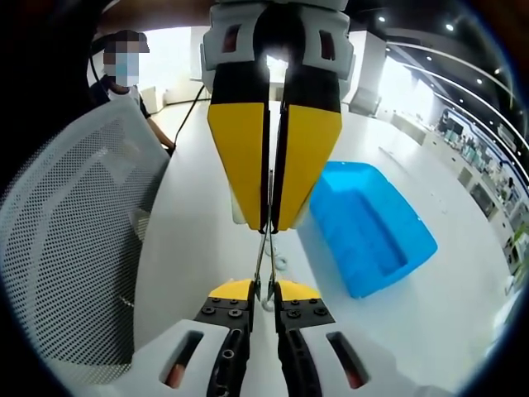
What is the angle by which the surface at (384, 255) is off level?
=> approximately 1°
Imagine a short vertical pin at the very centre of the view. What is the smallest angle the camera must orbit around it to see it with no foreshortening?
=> approximately 42°
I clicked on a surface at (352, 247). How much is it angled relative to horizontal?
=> approximately 90°
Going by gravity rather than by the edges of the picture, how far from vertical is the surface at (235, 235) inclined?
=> approximately 90°
